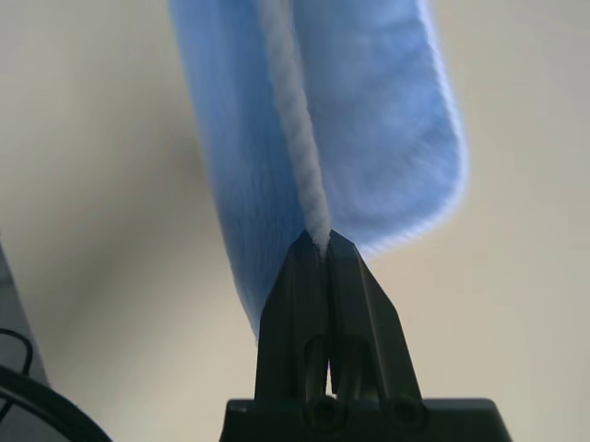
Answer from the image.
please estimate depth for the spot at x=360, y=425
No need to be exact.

6 cm

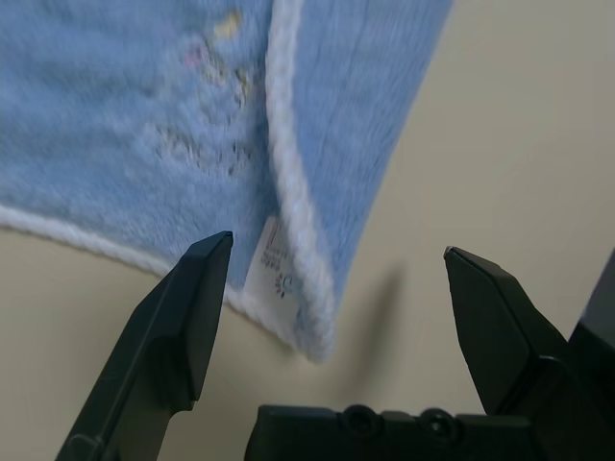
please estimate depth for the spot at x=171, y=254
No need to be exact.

15 cm

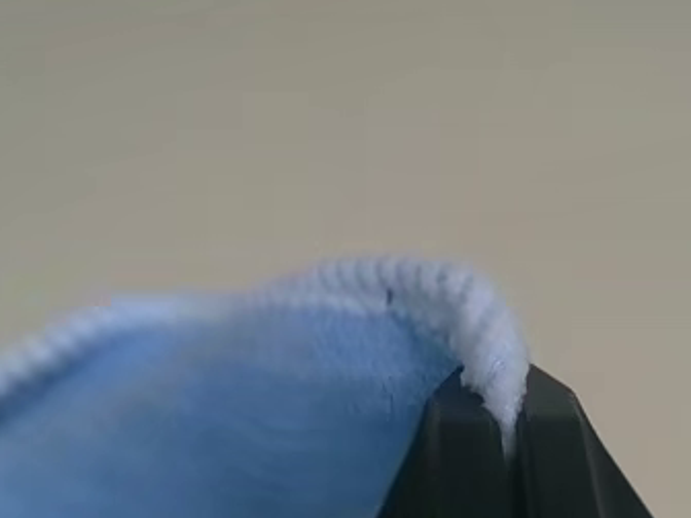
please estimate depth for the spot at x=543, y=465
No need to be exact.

9 cm

